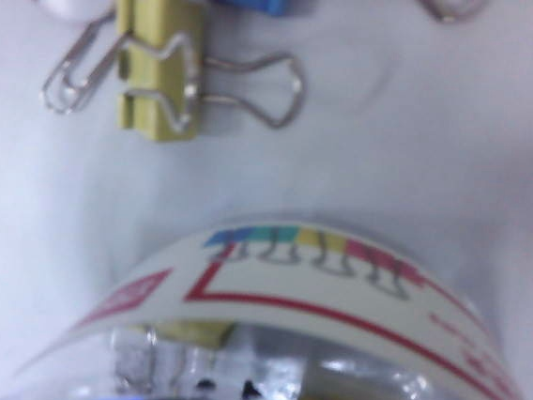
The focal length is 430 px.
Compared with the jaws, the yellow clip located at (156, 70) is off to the left.
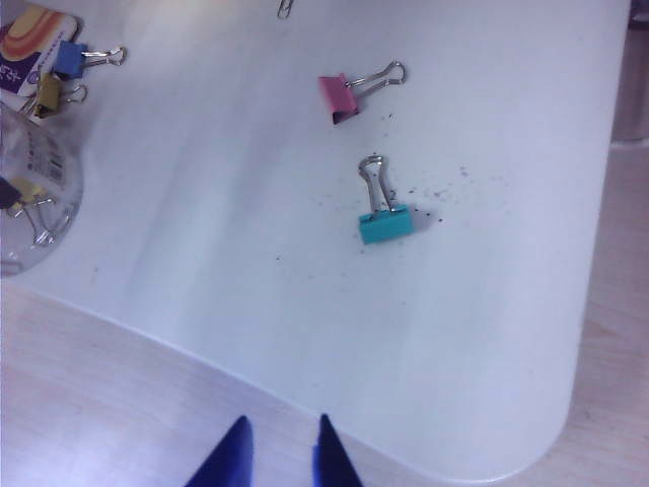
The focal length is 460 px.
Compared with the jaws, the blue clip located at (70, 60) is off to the left.
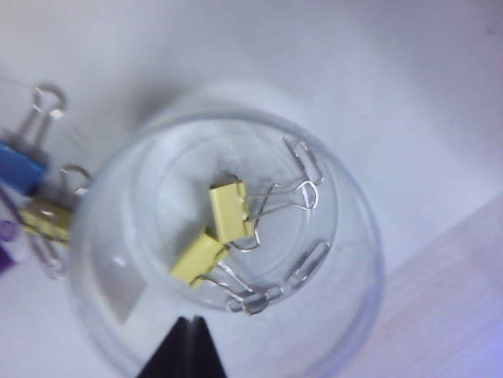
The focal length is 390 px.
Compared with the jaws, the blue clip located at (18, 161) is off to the left.
